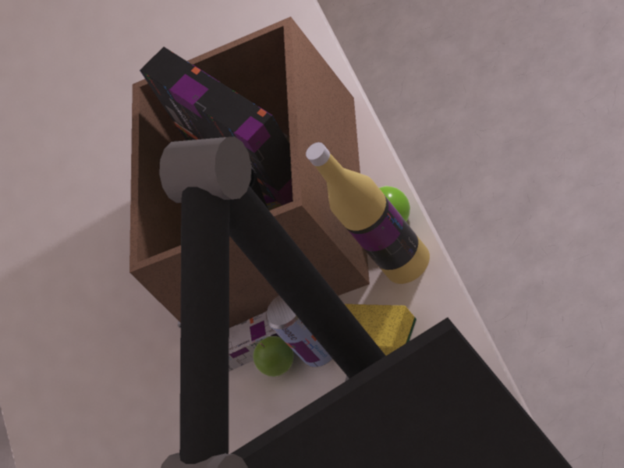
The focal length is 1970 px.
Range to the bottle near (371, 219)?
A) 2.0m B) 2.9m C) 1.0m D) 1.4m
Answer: B) 2.9m
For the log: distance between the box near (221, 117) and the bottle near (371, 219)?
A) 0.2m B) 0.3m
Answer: B) 0.3m
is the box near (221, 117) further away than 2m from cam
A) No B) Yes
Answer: B) Yes
